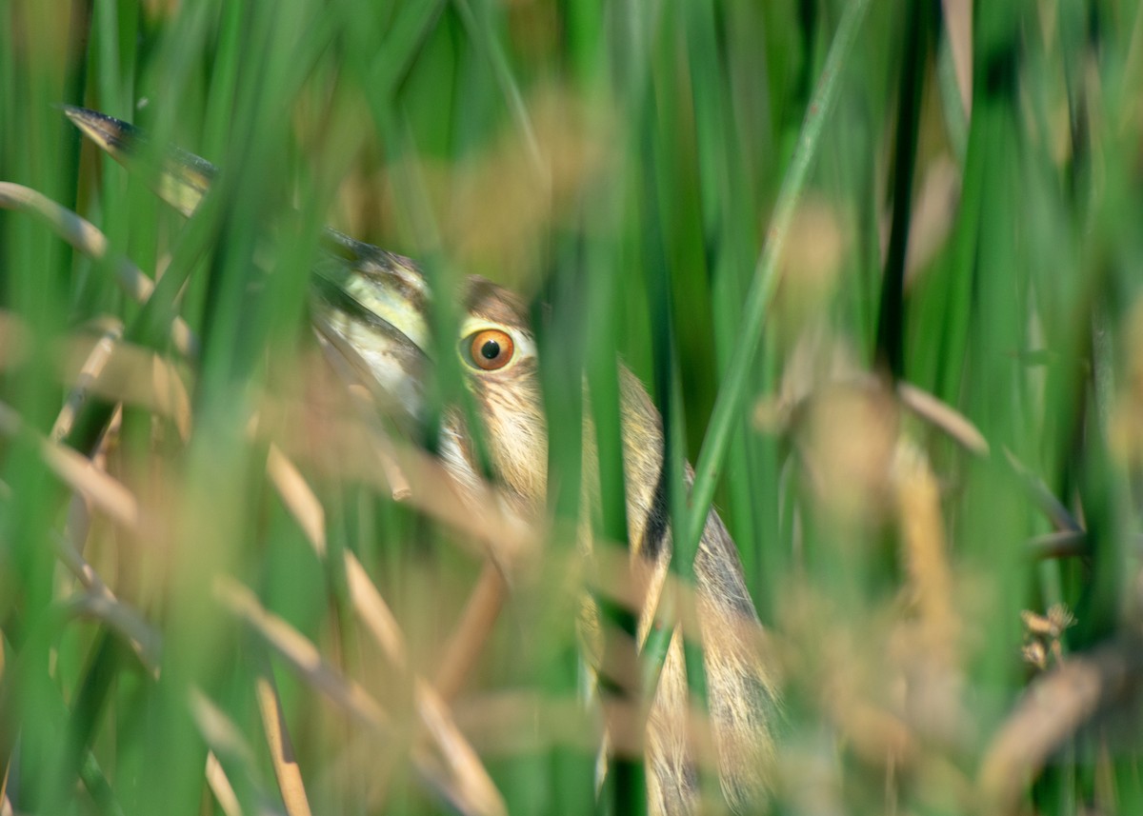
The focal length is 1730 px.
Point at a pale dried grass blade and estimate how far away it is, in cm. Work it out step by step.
Pixel: (301, 652)
Endpoints: (216, 580), (385, 728)
Size in the image = √((385 − 216)² + (728 − 580)²) = 225 px
Physical size ≈ 4.0 cm
Distance from the camera = focal length × physical size ÷ size in the image = 1730 × 4.0 ÷ 225 = 30.8 cm
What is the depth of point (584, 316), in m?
0.27
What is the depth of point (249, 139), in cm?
26.2
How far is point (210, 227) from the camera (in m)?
0.27
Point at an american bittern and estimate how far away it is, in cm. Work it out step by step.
Pixel: (519, 457)
Endpoints: (79, 109), (771, 748)
Size in the image = √((771 − 79)² + (748 − 109)²) = 942 px
Physical size ≈ 20.1 cm
Distance from the camera = focal length × physical size ÷ size in the image = 1730 × 20.1 ÷ 942 = 36.9 cm
